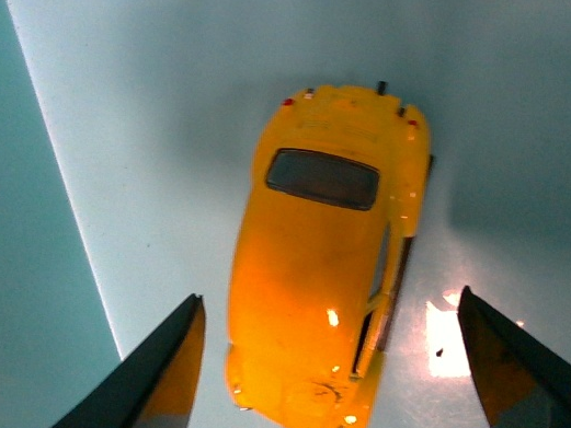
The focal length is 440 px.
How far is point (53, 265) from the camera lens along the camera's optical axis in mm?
157

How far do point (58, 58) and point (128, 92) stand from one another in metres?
0.032

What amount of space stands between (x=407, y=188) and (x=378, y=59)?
4.1 centimetres

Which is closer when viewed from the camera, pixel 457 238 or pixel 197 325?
pixel 197 325

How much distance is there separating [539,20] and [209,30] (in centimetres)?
9.2

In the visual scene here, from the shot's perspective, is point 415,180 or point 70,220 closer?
point 415,180

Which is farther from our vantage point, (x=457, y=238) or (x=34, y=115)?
(x=34, y=115)

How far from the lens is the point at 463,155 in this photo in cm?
11.8

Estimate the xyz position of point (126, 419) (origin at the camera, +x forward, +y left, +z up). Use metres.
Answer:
(0.064, 0.023, -0.030)

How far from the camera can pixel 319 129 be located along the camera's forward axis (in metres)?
0.101

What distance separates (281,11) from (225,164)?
0.165 ft

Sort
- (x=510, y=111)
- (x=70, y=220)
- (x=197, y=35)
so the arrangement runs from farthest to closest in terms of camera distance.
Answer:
(x=70, y=220)
(x=197, y=35)
(x=510, y=111)

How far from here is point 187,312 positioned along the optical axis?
88mm

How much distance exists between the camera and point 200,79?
141 millimetres

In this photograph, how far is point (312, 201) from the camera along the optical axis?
9.5 cm

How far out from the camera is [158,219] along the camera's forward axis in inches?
6.28

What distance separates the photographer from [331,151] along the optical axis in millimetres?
97

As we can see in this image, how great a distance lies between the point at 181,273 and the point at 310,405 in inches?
2.91

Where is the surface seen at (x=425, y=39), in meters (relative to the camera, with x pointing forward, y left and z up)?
(0.116, -0.038, 0.047)

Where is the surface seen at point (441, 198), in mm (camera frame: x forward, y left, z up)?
(123, -44, 4)

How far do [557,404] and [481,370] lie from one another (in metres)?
0.021

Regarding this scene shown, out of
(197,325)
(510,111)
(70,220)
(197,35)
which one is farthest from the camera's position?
(70,220)

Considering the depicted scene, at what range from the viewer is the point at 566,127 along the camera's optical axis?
0.110m
